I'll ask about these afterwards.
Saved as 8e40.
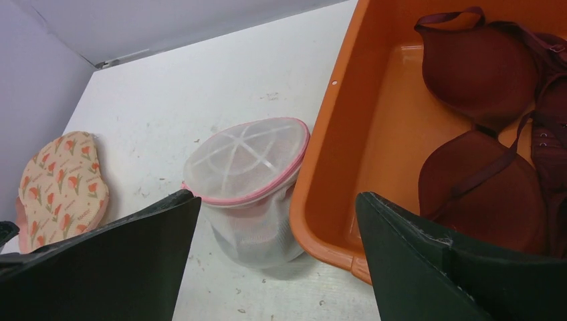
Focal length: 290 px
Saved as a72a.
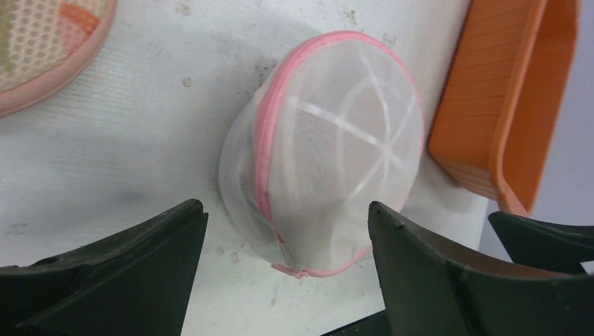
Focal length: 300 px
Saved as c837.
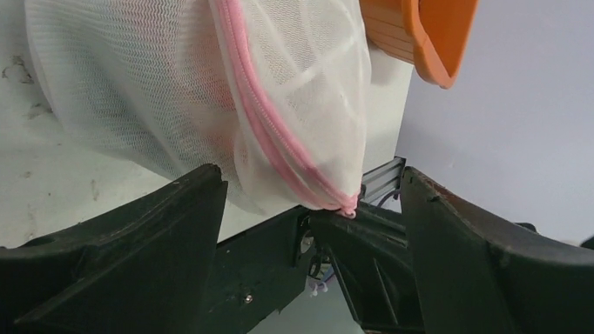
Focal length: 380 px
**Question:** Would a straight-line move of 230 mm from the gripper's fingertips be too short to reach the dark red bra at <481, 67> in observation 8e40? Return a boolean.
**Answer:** true

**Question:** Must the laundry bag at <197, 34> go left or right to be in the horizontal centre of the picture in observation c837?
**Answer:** right

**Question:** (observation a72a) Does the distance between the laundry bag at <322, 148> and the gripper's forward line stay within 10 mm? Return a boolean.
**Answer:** false

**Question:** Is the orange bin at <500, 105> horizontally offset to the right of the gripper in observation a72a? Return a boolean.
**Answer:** true

